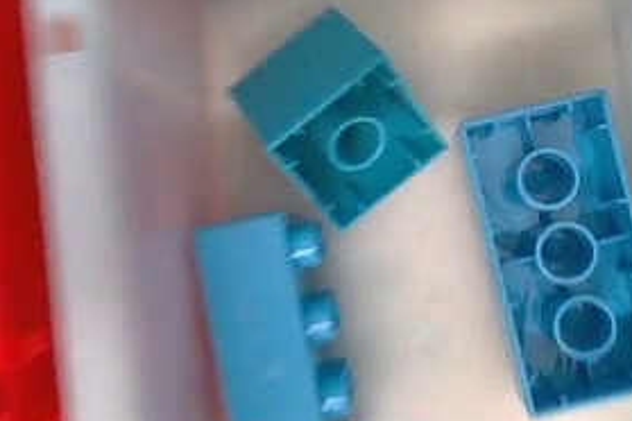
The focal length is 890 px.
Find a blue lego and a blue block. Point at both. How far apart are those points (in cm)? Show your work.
Blue lego: pixel (291, 401), depth ≈ 17.6 cm
Blue block: pixel (549, 177), depth ≈ 19.0 cm
Offset in the image plane ≈ 7.0 cm
Depth offset = 19.0 - 17.6 = 1.4 cm
Distance = √(offset in the image plane² + depth offset²) = √(7.0² + 1.4²) = 7.1 cm
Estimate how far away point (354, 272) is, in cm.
21.3
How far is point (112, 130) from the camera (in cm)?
14.3
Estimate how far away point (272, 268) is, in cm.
17.8
